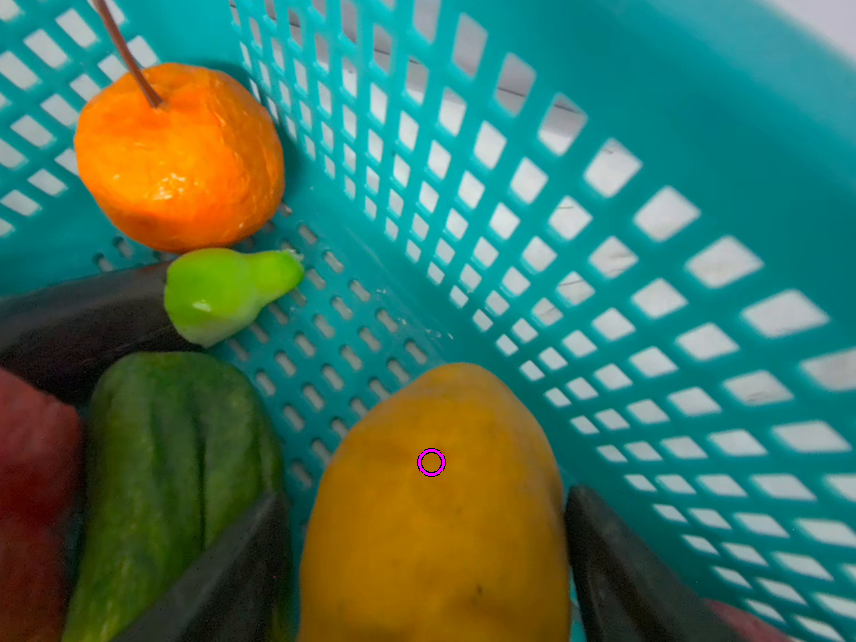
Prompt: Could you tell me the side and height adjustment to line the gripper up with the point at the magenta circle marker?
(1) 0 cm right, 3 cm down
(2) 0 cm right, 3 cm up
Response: 2

